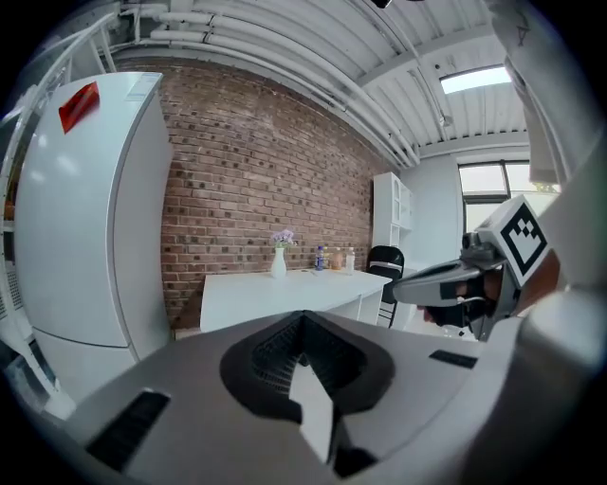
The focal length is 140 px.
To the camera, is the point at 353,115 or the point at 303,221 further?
the point at 353,115

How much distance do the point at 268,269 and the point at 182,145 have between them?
1076 mm

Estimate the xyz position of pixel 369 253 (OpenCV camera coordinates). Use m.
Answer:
(0.834, 0.176, 1.722)

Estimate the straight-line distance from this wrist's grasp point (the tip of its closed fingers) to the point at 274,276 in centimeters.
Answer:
86.1

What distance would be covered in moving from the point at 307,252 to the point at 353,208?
31.31 inches

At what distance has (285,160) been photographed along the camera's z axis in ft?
3.607

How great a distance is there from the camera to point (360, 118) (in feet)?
4.711

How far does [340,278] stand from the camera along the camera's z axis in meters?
1.006

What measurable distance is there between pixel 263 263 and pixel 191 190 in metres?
0.704

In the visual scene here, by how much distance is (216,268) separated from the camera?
2.828 feet

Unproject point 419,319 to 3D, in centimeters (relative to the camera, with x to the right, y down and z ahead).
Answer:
(152.9, 106.2, 144.1)

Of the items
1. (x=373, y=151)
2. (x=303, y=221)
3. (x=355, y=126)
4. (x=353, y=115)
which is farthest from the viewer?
(x=373, y=151)

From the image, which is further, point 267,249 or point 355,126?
point 355,126

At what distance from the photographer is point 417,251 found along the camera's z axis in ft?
7.159

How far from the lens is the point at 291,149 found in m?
1.122

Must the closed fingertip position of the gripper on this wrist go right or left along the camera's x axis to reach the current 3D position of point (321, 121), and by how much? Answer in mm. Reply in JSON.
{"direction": "right", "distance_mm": 180}

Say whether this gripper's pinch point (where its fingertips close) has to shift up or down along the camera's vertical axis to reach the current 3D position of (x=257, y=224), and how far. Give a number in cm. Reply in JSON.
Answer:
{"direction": "up", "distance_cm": 16.6}

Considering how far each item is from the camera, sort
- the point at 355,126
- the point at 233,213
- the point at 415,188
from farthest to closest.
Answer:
the point at 415,188 > the point at 355,126 > the point at 233,213

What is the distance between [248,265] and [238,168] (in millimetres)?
702

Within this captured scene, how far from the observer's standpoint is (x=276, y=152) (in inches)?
41.21

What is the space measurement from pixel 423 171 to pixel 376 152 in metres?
1.169

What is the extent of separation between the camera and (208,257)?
829 mm

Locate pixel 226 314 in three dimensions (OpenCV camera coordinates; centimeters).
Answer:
(-27.8, 26.8, 44.5)

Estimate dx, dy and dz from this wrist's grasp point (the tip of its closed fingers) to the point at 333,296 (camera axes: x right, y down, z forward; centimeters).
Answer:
(14.1, 23.7, 57.6)

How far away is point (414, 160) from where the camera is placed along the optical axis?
78.89 inches

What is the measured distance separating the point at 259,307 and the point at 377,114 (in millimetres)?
2195

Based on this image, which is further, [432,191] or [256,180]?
[432,191]
